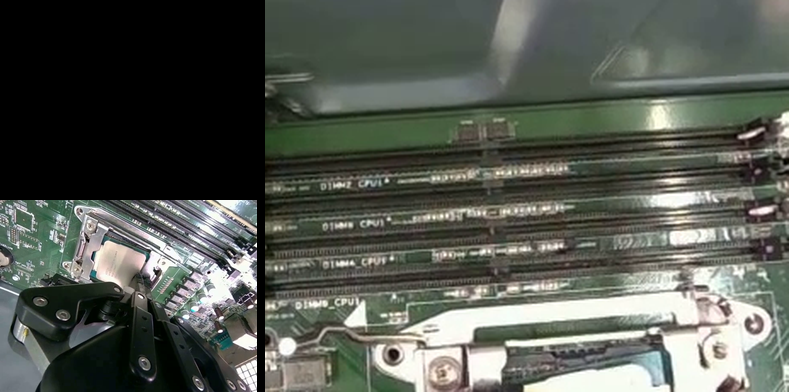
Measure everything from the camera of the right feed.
Distance of the silver cpu cover seen at (592, 325) from the lens? (in cm) -> About 17.7 cm
How far is the silver cpu cover seen at (592, 325) located from the spot at pixel (609, 194)? (in cm) -> About 3.4 cm
Guess how far the spot at pixel (440, 354) is from the lens. (in cm) -> About 16.8 cm
what's the real distance the spot at pixel (558, 374) to the spot at pixel (425, 188)
(in cm) -> About 5.7 cm
Roughly how far is the spot at pixel (367, 168) from the spot at pixel (494, 172) in the actual scene? (in cm) -> About 3.3 cm
What distance is the spot at pixel (617, 383) from the camera at? (in cm) -> About 17.1 cm
How much distance separates the camera from the spot at pixel (494, 172)? (in cm) -> About 17.9 cm
Distance of the spot at pixel (609, 194) from the lens? (in cm) -> About 18.3 cm
